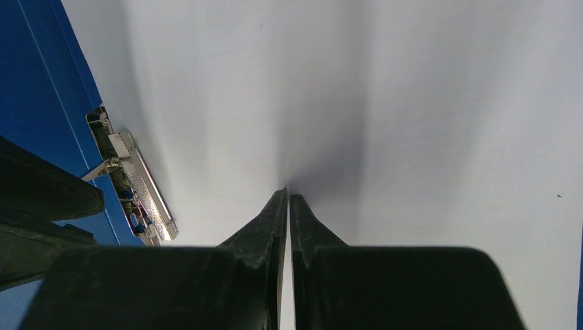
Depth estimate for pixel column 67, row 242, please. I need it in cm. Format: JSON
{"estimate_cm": 11.2}
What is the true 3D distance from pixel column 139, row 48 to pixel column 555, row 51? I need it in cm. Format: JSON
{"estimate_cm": 17.4}
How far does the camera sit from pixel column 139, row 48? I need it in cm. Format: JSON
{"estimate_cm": 14.6}
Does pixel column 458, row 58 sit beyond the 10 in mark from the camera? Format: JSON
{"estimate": false}
